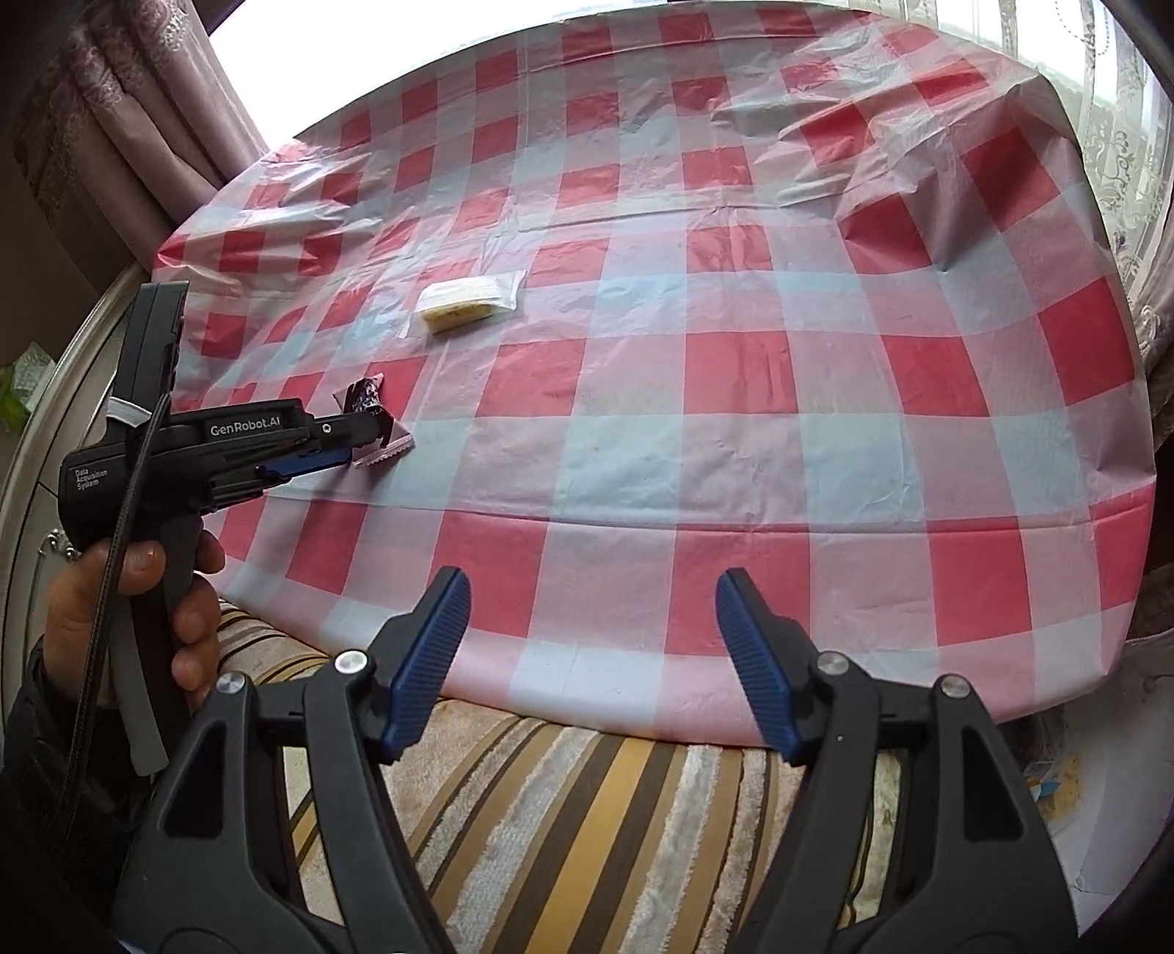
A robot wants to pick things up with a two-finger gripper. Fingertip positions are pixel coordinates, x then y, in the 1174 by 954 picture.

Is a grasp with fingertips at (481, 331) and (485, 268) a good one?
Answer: Yes

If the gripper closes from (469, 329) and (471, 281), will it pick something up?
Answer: Yes

